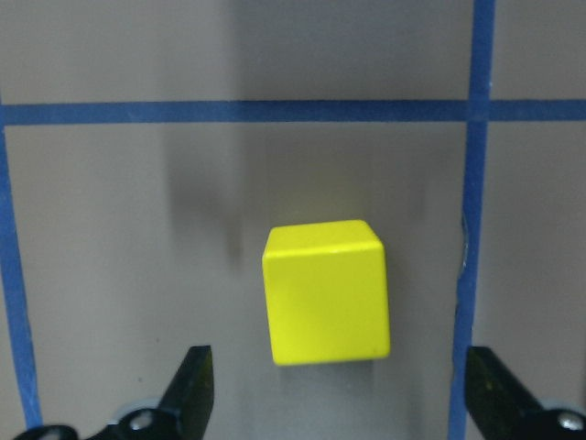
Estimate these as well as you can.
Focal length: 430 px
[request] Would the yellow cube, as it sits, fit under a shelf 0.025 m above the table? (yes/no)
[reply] no
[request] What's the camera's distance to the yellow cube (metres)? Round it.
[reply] 0.17
